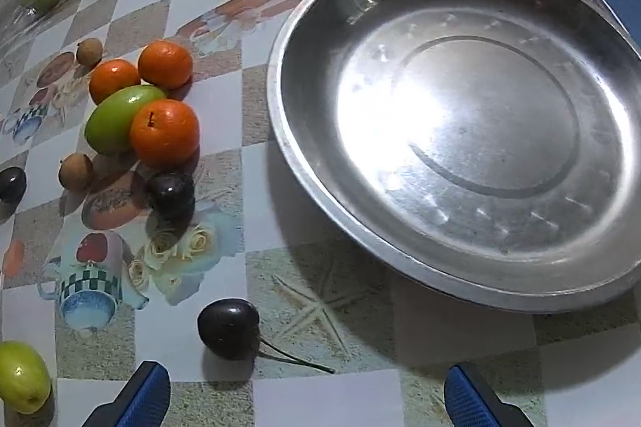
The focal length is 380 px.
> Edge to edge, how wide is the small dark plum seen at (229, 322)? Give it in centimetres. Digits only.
2.7
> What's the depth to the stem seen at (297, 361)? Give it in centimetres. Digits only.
16.5
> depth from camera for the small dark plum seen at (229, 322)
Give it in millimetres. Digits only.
156
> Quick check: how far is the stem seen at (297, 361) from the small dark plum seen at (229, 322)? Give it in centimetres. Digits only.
3.6
